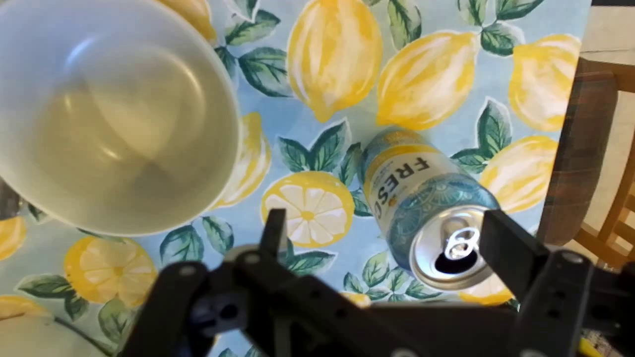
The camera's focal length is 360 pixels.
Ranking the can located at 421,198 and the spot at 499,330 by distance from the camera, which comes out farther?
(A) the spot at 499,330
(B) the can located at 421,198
(B)
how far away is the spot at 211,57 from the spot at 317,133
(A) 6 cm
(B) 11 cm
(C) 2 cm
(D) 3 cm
(B)
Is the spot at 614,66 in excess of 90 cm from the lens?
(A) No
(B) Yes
(A)
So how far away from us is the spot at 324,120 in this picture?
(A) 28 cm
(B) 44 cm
(A)
